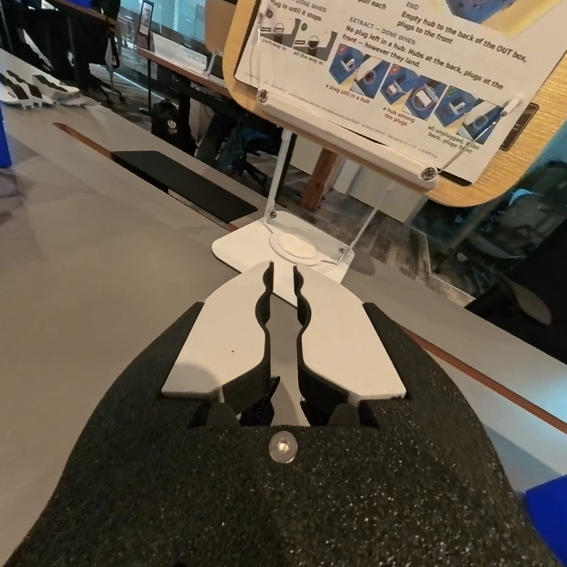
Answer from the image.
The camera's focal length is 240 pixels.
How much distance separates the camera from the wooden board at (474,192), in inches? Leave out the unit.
9.4

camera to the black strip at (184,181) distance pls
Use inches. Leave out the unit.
16.5

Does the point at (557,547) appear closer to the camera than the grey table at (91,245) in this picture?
yes

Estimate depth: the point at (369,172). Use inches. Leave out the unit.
129.6

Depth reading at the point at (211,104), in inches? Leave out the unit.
62.6

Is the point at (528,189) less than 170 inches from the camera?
yes

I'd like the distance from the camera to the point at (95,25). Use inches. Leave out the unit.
88.5

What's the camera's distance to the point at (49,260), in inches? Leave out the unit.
8.3

